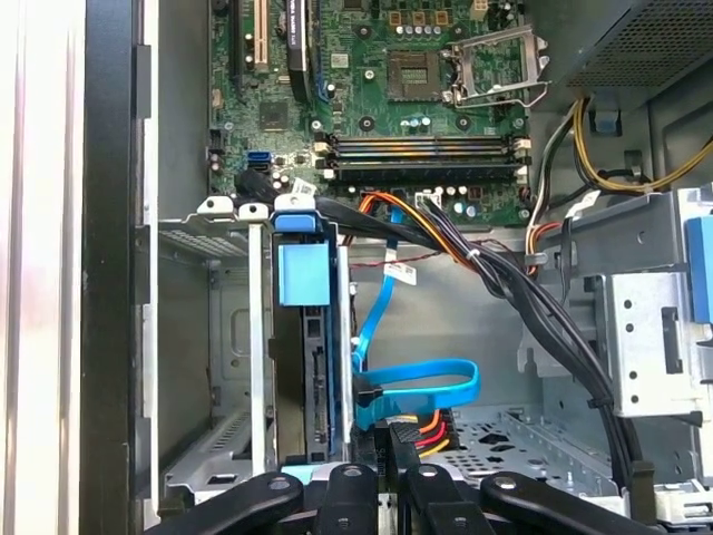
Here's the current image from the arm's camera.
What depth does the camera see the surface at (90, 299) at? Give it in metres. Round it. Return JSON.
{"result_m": 0.17}
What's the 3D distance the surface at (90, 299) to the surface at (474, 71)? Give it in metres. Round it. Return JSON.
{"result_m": 0.31}
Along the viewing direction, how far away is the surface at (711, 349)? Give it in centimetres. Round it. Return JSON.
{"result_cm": 19}
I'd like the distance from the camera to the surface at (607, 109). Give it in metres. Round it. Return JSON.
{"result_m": 0.35}
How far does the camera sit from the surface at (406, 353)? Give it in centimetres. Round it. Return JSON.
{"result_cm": 35}
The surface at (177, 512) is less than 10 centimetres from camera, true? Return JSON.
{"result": false}
